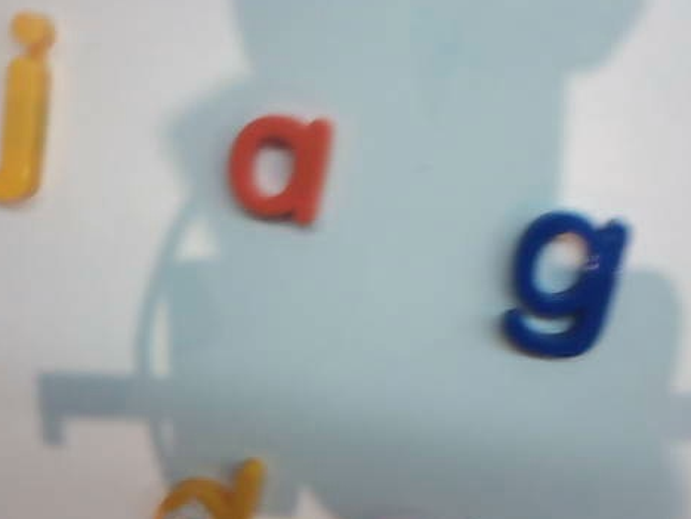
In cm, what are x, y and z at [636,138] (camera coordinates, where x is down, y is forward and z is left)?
(-2.6, 14.2, -6.3)

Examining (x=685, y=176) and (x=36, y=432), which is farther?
(x=36, y=432)

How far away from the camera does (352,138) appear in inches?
5.90

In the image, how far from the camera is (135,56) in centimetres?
15.3

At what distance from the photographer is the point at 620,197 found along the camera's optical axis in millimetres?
145

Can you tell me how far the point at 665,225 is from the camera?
144mm

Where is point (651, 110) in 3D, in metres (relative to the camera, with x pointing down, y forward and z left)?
(-0.032, 0.140, -0.065)

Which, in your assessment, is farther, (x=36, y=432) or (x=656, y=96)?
(x=36, y=432)

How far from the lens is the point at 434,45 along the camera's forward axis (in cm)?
14.4

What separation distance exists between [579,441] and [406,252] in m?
0.062

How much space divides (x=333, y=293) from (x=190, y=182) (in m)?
0.041

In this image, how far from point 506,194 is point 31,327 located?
117 mm

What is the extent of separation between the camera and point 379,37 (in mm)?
145

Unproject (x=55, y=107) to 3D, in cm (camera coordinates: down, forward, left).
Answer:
(-3.4, 15.8, 6.5)

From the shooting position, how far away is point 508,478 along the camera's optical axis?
0.160 meters

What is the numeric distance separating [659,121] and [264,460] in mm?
121

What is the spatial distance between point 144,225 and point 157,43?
40 millimetres

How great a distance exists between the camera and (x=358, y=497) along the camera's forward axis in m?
0.166

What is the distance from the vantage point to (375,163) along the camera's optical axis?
150mm

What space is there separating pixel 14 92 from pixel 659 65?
0.139 metres
